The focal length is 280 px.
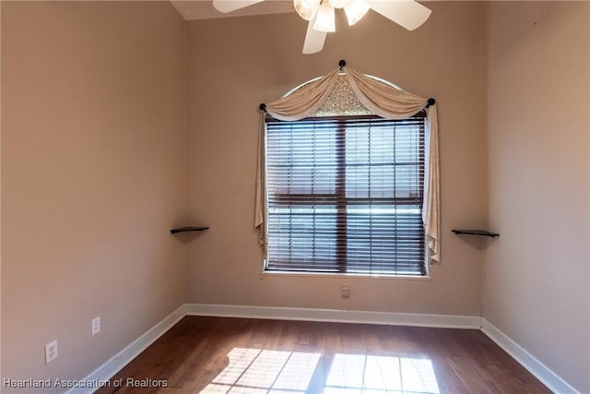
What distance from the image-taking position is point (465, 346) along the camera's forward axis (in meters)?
2.35

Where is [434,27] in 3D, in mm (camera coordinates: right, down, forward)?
(1370, -1664, 2705)

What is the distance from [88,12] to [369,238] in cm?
289

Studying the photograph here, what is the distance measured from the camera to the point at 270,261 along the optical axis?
3.00 meters

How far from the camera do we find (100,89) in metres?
1.91

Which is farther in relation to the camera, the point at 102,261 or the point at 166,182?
the point at 166,182

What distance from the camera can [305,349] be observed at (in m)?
2.30

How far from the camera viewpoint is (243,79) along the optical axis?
115 inches

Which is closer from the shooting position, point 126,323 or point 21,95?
point 21,95

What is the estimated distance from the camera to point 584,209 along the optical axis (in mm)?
1615

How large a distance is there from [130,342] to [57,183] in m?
1.38

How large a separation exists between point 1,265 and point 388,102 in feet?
9.78

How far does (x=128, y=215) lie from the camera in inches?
85.6

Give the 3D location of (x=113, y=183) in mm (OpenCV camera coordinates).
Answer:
(-1328, -101, 2021)

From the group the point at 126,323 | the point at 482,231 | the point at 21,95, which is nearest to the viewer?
the point at 21,95

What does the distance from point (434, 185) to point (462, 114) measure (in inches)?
29.1

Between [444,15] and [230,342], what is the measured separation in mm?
3682

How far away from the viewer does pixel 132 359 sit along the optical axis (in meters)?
2.18

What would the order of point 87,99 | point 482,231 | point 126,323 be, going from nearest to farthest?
point 87,99 → point 126,323 → point 482,231

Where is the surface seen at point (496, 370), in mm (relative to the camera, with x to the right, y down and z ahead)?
(1484, 1277, 2031)

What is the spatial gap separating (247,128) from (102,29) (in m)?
1.38

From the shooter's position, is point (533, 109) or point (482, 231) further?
point (482, 231)

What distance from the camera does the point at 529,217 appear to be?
2.05 meters
